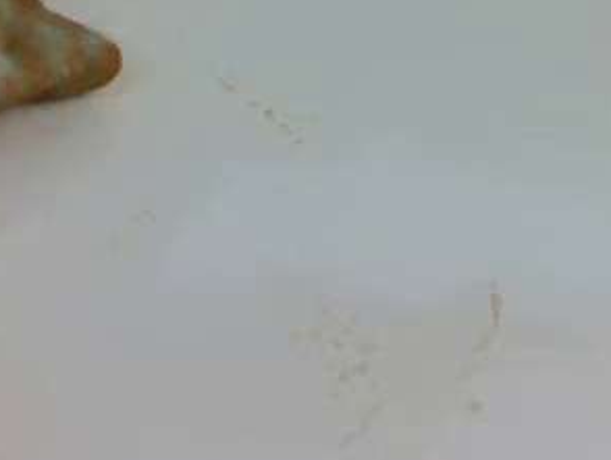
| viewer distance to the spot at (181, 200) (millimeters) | 325 |
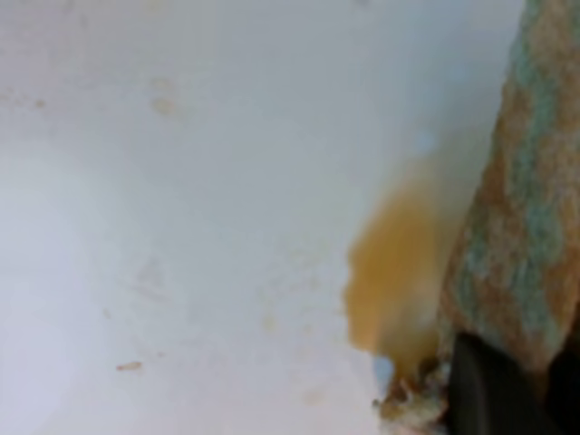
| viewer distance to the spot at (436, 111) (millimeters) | 134 |
